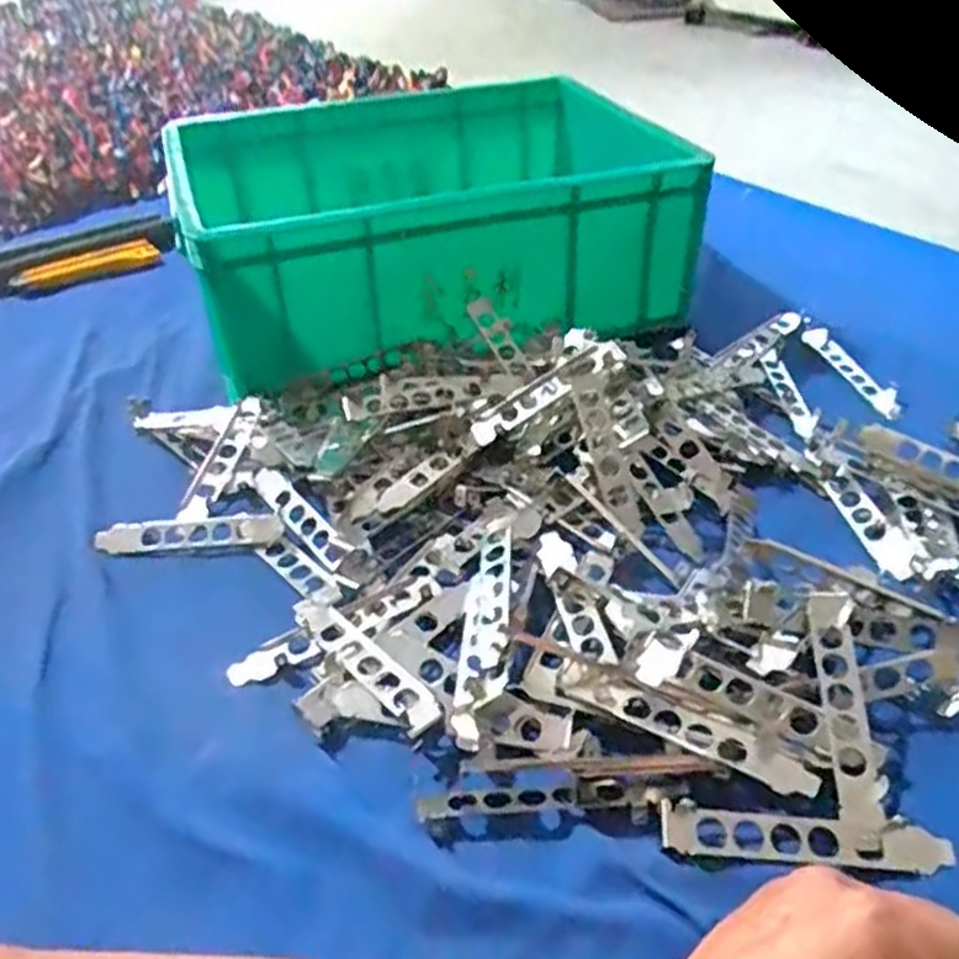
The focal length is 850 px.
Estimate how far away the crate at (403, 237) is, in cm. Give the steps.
Opposite edges: (176, 244), (712, 180)
Physical size ≈ 47.6 cm
Size in the image = √((712 − 176)² + (244 − 180)²) = 540 px
Depth = focal length × physical size / size in the image = 850 × 47.6 / 540 = 74.9 cm
